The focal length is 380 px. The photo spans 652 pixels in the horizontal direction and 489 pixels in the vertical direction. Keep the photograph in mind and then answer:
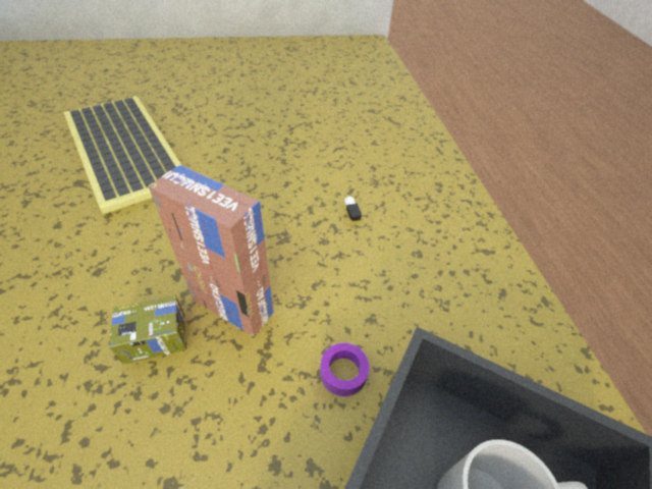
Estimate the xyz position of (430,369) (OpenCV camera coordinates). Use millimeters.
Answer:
(102, 122, 374)

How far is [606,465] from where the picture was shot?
33.2 cm

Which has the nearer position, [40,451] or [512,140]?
[40,451]

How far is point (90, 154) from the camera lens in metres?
0.61

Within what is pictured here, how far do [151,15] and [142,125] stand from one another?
17.99 inches

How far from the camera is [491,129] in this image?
2.21 m

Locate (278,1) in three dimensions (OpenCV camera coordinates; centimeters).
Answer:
(-11.9, -60.9, 95.6)

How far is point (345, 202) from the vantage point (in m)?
0.57

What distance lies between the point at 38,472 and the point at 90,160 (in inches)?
17.38

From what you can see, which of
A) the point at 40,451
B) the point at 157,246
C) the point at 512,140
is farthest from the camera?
the point at 512,140

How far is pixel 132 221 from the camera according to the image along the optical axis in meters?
0.54

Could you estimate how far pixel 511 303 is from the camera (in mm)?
466

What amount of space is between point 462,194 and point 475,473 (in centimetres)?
39.6

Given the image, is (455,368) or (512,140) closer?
(455,368)

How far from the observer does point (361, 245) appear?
0.52 meters

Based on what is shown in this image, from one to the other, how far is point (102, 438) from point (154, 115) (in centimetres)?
57.9

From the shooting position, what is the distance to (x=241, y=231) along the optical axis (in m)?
0.31

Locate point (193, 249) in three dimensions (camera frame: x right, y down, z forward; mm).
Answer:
(-125, 4, 357)

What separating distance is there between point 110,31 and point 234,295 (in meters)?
0.93

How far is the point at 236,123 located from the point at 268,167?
0.495 feet

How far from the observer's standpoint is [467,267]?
19.73 inches

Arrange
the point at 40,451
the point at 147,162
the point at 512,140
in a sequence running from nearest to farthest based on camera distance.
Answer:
the point at 40,451 < the point at 147,162 < the point at 512,140

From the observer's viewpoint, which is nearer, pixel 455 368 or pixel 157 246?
pixel 455 368
